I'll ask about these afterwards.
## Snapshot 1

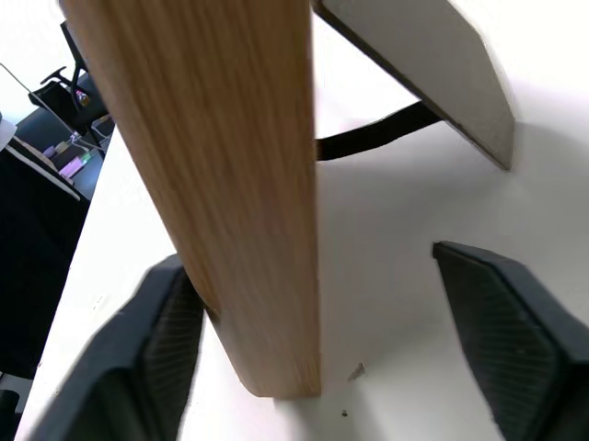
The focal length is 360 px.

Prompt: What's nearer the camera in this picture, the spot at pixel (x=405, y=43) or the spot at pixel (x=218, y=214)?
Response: The spot at pixel (x=218, y=214)

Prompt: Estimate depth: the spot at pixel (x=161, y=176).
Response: 6.0 centimetres

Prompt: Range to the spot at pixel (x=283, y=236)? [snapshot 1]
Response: 6.6 centimetres

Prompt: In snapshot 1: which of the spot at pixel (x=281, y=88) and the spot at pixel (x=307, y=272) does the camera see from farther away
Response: The spot at pixel (x=307, y=272)

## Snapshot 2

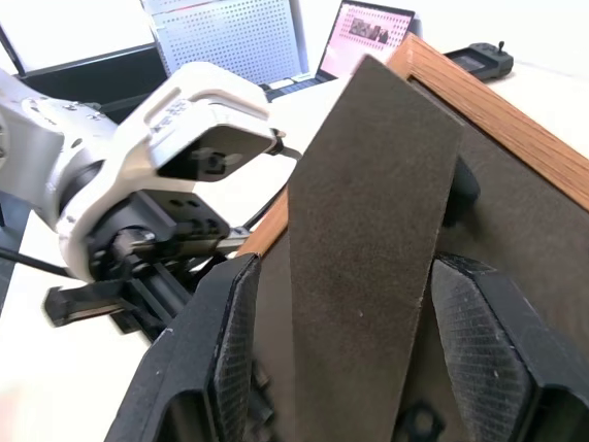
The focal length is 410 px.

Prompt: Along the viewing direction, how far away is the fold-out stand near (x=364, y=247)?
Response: 11.0 centimetres

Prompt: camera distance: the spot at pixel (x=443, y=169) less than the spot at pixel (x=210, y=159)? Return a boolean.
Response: True

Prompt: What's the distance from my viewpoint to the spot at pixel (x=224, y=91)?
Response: 15.8 centimetres

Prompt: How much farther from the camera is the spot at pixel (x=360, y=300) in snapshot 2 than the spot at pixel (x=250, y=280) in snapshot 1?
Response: 4.1 centimetres

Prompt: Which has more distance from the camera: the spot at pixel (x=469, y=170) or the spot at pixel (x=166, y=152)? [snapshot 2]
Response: The spot at pixel (x=166, y=152)

